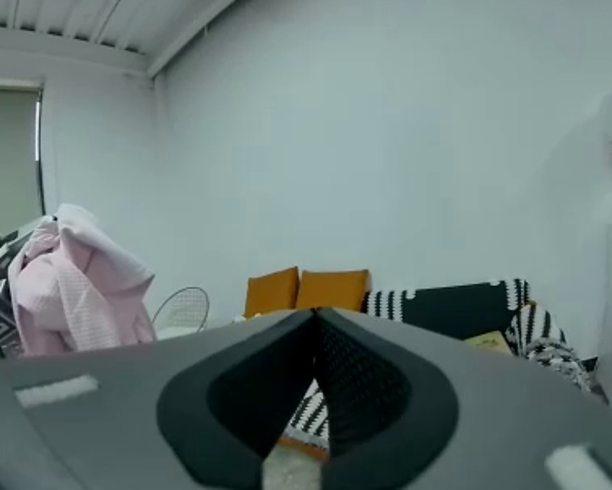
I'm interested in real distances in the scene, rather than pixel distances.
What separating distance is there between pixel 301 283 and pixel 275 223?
48.8 cm

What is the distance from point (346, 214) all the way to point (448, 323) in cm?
88.7

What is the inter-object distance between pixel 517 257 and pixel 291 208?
1451 millimetres

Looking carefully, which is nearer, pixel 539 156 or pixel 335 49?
pixel 539 156

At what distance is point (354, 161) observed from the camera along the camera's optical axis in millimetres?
1437

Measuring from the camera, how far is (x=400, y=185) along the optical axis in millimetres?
1331

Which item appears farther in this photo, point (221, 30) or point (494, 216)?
point (221, 30)

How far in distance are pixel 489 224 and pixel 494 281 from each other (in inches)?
12.40

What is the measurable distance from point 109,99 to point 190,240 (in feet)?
5.955

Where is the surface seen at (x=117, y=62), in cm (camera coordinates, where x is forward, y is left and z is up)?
(183.3, 212.6, 187.4)

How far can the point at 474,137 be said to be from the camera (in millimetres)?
1051

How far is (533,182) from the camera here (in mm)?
948

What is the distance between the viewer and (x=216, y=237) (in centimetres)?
224.5

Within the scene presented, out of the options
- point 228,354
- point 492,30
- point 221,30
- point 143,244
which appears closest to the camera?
point 228,354

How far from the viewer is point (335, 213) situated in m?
1.586

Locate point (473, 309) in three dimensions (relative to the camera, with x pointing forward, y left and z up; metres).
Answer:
(1.186, -0.896, -0.382)

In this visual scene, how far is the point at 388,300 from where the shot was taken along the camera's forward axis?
4.791 ft

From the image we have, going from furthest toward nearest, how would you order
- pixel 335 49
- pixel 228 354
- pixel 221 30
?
pixel 221 30, pixel 335 49, pixel 228 354

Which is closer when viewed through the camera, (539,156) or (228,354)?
(228,354)

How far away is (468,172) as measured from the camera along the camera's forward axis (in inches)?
44.05

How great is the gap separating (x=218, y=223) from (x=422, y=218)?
1.721 metres

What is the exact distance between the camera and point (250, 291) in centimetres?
207.6

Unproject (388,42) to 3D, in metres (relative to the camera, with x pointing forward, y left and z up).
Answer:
(1.112, -0.502, 1.204)
